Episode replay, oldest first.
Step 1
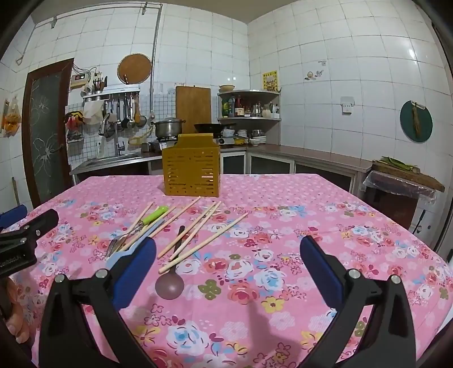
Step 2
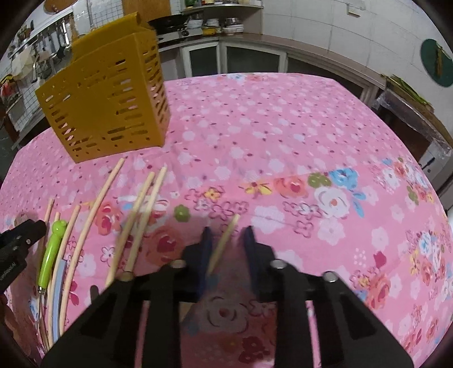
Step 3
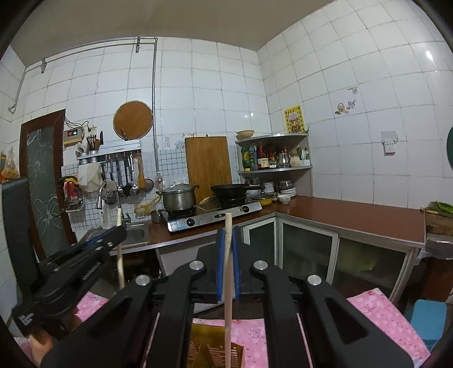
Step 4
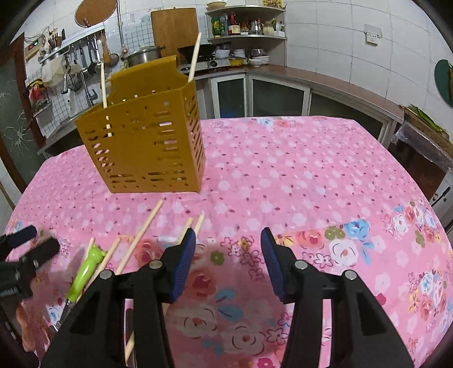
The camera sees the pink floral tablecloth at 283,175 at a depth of 0.24 meters.
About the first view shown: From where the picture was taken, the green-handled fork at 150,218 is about 0.32 meters away.
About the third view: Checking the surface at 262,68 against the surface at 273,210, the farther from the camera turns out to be the surface at 262,68.
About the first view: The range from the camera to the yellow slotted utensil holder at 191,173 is 0.45 meters.
